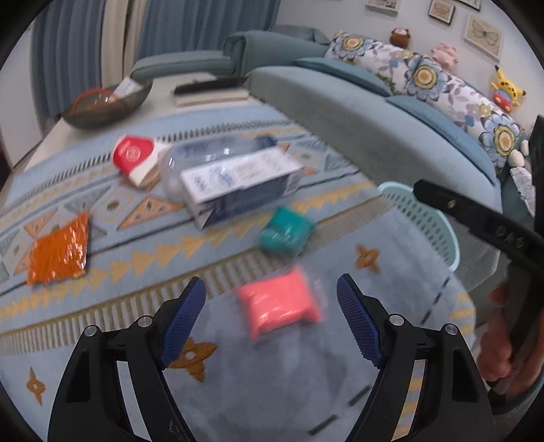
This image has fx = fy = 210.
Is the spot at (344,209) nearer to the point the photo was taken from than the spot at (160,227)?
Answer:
No
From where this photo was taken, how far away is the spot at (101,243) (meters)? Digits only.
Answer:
0.168
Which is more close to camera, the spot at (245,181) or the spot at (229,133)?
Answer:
spot at (245,181)
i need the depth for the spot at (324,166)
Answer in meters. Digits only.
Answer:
0.327
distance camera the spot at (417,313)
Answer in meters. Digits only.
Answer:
0.176
